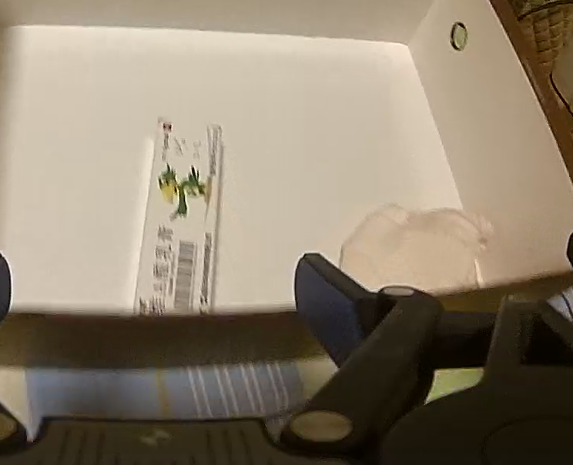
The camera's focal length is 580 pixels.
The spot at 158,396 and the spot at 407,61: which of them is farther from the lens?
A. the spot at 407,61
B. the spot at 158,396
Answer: A.
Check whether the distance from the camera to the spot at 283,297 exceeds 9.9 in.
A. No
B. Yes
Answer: B.
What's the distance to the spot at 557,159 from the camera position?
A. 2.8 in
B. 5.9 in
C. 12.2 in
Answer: C.
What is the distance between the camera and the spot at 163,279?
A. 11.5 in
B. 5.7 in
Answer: A.
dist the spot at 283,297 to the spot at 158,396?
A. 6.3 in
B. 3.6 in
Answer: B.
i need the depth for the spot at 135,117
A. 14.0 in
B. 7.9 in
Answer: A.
